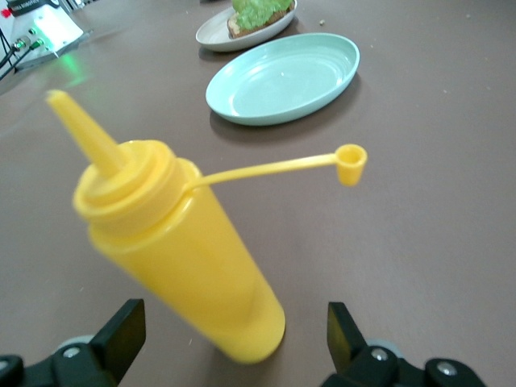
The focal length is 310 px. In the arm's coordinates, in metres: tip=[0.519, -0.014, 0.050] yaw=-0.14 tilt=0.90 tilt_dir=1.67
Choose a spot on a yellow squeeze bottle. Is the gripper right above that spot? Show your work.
Yellow squeeze bottle: at (153, 213)
Spot straight below the gripper: (239, 308)
Offset right in the picture ≈ 0.003 m
Offset up in the picture ≈ -0.004 m
Picture right, in the arm's axes = (cos(yaw), sin(yaw)) = (cos(-0.14), sin(-0.14)) = (0.990, -0.140)
Picture up, in the arm's axes = (-sin(yaw), cos(yaw)) = (0.140, 0.990)
Move = offset right × picture right + offset up × picture up = 0.003 × (0.990, -0.140) + (-0.004) × (0.140, 0.990) = (0.002, -0.004) m
New position = tip + move = (0.519, -0.014) + (0.002, -0.004) = (0.521, -0.018) m
Length of the move = √(0.002² + (-0.004)²) = 0.004 m
Lined up (within 0.02 m)? 0.004 < 0.02, so yes
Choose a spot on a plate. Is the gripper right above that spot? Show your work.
Plate: at (289, 76)
Spot straight below the gripper: (239, 308)
Offset right in the picture ≈ 0.041 m
Offset up in the picture ≈ 0.332 m
Picture right, in the arm's axes = (cos(yaw), sin(yaw)) = (cos(-0.14), sin(-0.14)) = (0.990, -0.140)
Picture up, in the arm's axes = (-sin(yaw), cos(yaw)) = (0.140, 0.990)
Move = offset right × picture right + offset up × picture up = 0.041 × (0.990, -0.140) + 0.332 × (0.140, 0.990) = (0.087, 0.323) m
New position = tip + move = (0.519, -0.014) + (0.087, 0.323) = (0.606, 0.309) m
Length of the move = √(0.087² + 0.323²) = 0.335 m
Lined up (within 0.02 m)? 0.335 ≥ 0.02, so no
